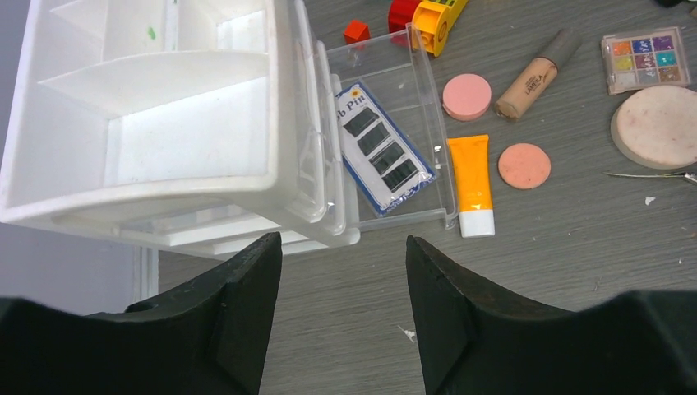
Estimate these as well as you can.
Suppose someone pokes the pink compact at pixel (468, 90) so it slides right in the picture; does it go toward the centre or away from the centre of the frame?

away from the centre

Nudging the pink compact sideways with fingers on its right side in the camera's view: away from the gripper or toward the gripper?

toward the gripper

Which half of the photo would a careless crop have to discard to lose the part of the white organizer at pixel (173, 150), right or left?

left

Suppose the left side of the image were blacked out. Would the part of the white organizer at pixel (173, 150) be hidden?

yes

